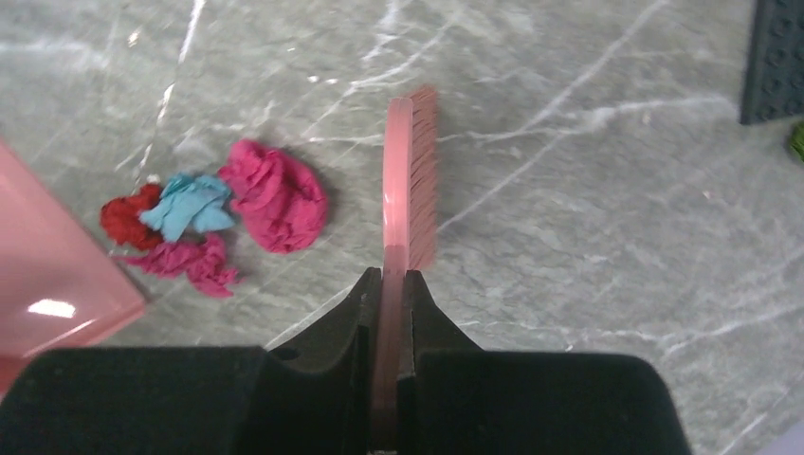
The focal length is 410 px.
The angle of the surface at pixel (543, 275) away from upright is 90 degrees.
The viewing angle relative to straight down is 25 degrees.
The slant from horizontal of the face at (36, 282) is 11 degrees.
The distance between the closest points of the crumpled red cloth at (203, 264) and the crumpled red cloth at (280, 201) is 2.3 cm.
